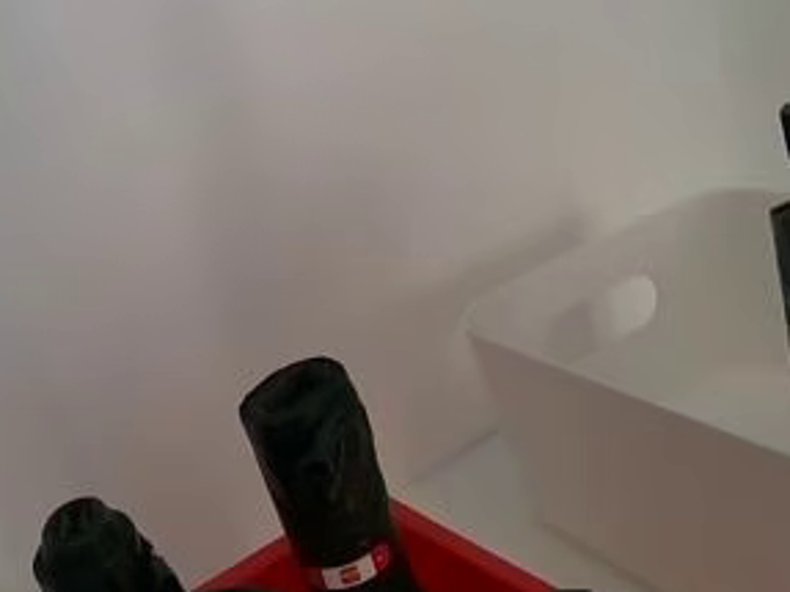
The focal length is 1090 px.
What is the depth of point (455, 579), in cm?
44.8
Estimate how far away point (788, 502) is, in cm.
37.6
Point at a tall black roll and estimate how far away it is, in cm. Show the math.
Position in the image: (306, 419)
Opposite edges: (303, 564), (392, 529)
Span in the image = sqrt((392 - 303)^2 + (564 - 529)^2) = 96 px
Physical span: about 3.7 cm
Distance = focal length * physical span / span in the image = 1090 * 3.7 / 96 = 42.0 cm
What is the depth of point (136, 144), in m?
0.52
